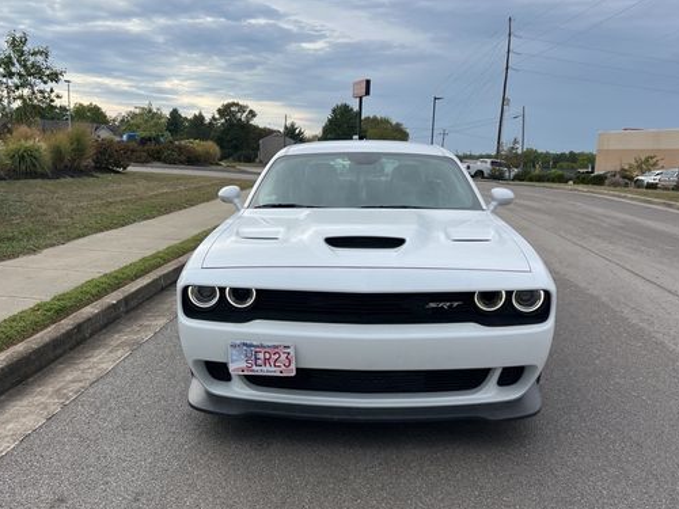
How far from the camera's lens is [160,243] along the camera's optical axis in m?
9.42

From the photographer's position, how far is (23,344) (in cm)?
462

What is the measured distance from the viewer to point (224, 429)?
3663 millimetres

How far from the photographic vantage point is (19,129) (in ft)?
66.5

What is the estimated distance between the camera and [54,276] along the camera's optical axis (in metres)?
6.83

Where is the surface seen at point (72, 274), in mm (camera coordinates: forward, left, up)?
(6927, 2713, -209)

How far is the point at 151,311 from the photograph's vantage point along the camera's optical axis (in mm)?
6336

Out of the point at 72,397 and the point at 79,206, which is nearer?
the point at 72,397

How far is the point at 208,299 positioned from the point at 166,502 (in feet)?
3.14

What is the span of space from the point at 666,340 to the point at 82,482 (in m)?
4.65

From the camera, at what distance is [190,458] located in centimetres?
335

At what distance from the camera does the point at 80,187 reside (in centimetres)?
1706

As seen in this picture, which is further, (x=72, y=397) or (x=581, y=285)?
(x=581, y=285)

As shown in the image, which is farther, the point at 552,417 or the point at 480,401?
the point at 552,417

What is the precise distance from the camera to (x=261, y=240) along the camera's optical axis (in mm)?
3650

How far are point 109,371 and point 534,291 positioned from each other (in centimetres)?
292

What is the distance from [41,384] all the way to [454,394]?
8.95 feet

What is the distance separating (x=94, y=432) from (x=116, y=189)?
14.9 meters

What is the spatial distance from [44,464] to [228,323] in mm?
1144

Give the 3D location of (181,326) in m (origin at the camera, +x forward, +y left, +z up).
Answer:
(3.35, 0.78, -0.36)

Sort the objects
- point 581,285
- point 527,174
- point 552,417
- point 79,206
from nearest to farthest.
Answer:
1. point 552,417
2. point 581,285
3. point 79,206
4. point 527,174

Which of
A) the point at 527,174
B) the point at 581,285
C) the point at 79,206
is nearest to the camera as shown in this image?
the point at 581,285

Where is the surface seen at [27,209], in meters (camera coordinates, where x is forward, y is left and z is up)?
(11.82, 5.39, 0.77)
